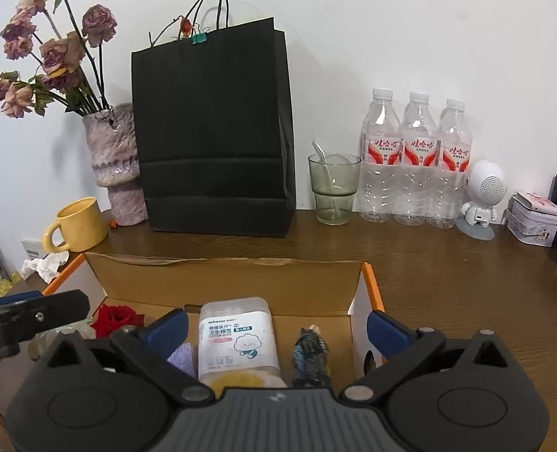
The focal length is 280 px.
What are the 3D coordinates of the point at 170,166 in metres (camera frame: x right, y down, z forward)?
(-0.174, -0.099, 0.421)

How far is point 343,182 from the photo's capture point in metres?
0.425

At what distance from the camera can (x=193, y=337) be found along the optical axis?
259 millimetres

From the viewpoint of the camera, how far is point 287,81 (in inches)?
15.48

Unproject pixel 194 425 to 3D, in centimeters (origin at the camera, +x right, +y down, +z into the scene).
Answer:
(-1.6, 3.8, 4.2)

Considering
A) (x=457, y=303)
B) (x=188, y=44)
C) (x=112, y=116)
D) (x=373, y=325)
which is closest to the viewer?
(x=373, y=325)

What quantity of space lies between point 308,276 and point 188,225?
0.914 ft

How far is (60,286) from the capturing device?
0.237m

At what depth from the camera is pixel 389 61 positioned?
14.78 inches

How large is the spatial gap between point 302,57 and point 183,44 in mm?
194

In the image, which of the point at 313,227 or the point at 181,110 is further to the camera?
the point at 313,227

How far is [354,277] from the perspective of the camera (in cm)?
25.0

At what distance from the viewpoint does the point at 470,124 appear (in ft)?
1.257

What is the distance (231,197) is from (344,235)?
18.7 centimetres

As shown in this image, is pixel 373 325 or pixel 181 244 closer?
pixel 373 325

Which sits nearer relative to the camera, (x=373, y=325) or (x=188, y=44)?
(x=373, y=325)

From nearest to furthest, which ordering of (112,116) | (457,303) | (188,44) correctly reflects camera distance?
1. (457,303)
2. (188,44)
3. (112,116)

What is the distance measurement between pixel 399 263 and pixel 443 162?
0.610ft

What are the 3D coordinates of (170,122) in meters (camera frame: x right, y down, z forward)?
(-0.167, -0.164, 0.389)

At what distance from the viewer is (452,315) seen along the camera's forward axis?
0.260m

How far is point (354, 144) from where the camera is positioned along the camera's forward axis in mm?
461

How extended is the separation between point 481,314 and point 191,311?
1.122 feet
